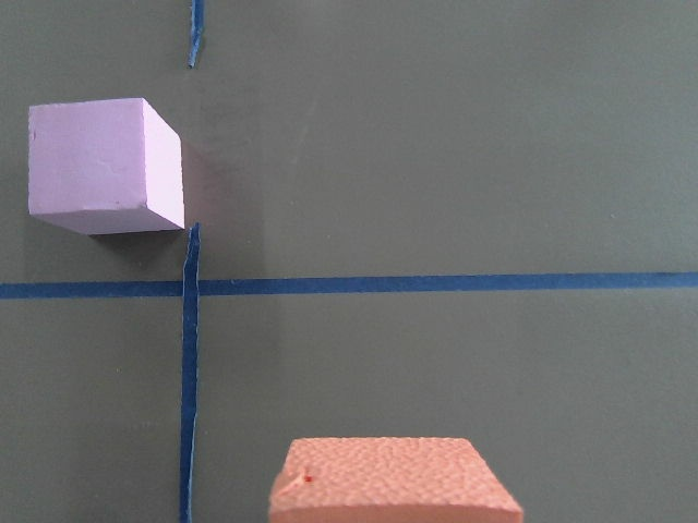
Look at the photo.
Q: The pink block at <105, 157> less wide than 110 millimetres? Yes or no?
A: Yes
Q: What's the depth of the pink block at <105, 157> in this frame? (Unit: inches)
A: About 9.6 inches
